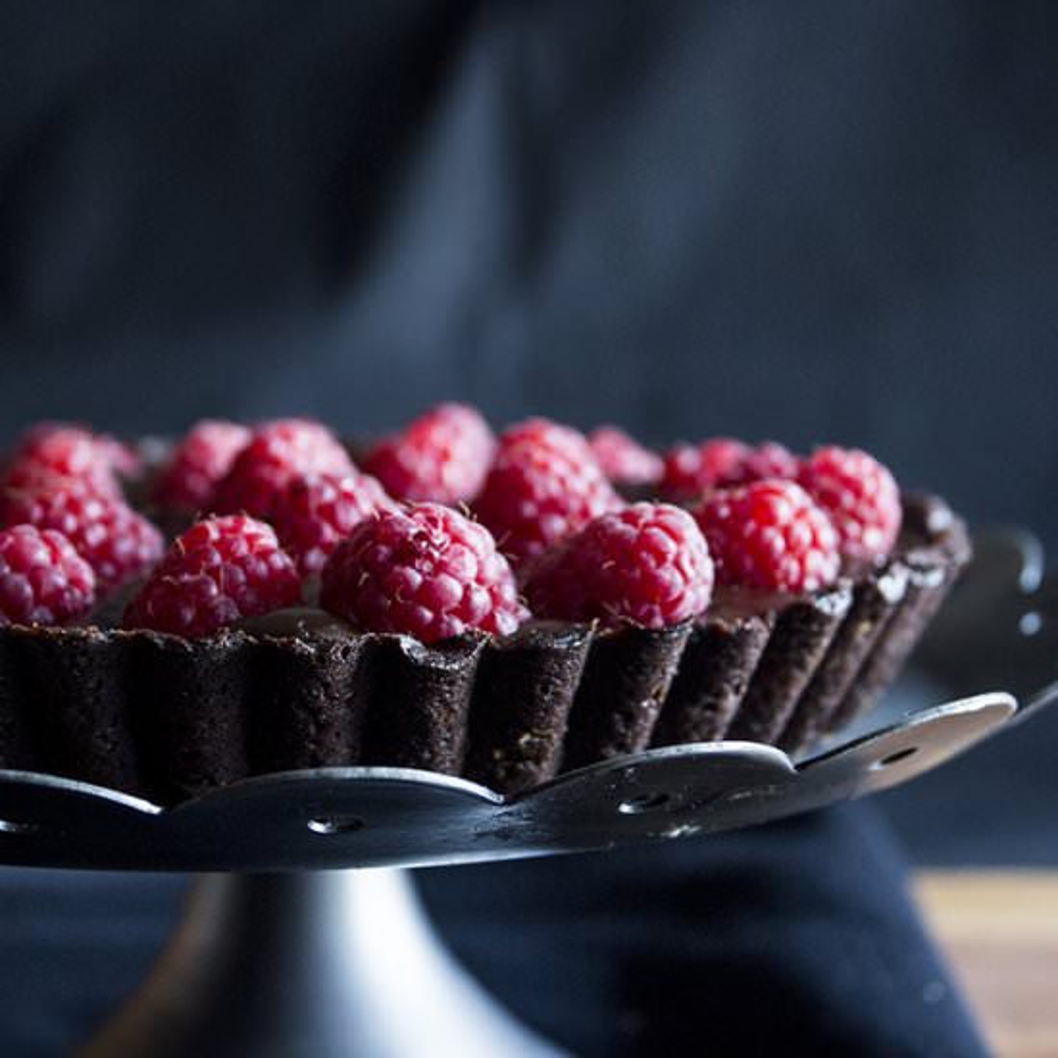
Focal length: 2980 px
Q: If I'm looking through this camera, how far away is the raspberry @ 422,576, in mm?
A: 336 mm
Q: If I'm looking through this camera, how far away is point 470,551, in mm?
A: 339 mm
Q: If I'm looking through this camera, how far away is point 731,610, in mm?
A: 357 mm
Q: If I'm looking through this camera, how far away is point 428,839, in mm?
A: 324 mm
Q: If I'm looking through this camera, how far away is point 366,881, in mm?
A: 386 mm
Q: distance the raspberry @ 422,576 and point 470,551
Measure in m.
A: 0.007 m
